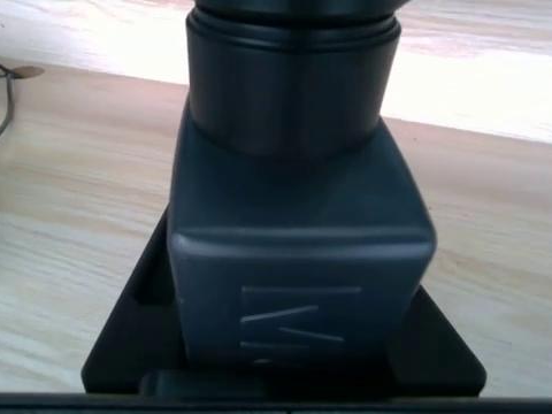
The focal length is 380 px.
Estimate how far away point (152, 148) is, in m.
0.351
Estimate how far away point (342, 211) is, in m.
0.056
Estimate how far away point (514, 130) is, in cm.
38.8
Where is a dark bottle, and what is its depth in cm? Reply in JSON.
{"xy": [300, 234], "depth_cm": 5.4}
